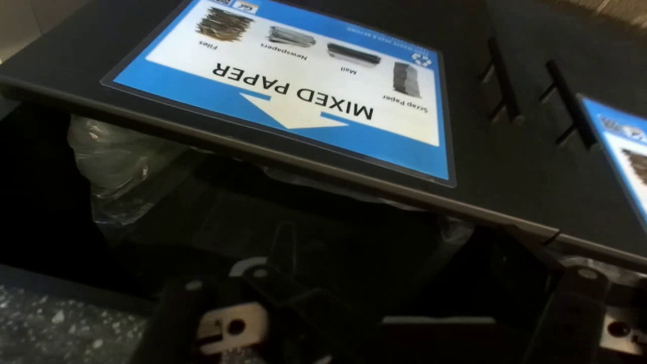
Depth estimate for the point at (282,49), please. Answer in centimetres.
37.4 centimetres
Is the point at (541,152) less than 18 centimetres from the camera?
nope
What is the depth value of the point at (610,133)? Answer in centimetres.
43.4 centimetres
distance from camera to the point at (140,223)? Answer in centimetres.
45.9 centimetres
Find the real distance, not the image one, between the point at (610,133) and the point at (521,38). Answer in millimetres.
208 millimetres
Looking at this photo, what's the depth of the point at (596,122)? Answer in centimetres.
44.2 centimetres
